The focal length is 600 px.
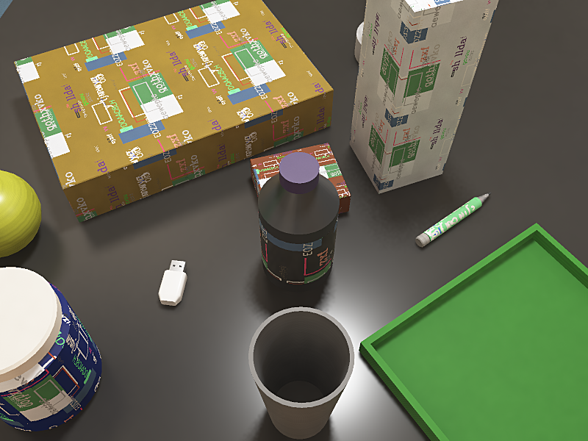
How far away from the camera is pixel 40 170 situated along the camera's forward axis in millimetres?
616

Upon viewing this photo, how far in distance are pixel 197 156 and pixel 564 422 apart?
0.394 meters

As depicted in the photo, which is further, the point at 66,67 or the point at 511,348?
the point at 66,67

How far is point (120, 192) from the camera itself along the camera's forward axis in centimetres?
57.5

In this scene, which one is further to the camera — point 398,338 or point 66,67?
point 66,67

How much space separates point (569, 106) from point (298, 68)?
1.012 ft

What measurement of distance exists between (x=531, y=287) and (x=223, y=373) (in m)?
0.280

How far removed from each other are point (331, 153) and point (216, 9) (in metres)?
0.230

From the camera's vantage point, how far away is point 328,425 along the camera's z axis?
18.56 inches

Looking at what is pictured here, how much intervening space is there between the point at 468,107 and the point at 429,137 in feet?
0.468

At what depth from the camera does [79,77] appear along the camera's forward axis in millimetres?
618

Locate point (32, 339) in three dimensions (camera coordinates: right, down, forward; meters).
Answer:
(-0.170, 0.077, 0.392)

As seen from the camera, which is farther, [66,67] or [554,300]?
[66,67]

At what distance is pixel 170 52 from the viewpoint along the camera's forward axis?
641mm

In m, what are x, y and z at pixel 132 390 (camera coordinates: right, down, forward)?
(-0.130, 0.137, 0.487)

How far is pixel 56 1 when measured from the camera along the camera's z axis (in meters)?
0.776

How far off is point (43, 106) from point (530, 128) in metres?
0.505

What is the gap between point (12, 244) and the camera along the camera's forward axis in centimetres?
52.5

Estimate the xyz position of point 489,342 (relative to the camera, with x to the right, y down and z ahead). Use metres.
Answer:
(0.165, 0.103, 0.508)

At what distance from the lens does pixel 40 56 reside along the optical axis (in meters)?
0.636

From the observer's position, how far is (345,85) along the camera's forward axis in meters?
0.690
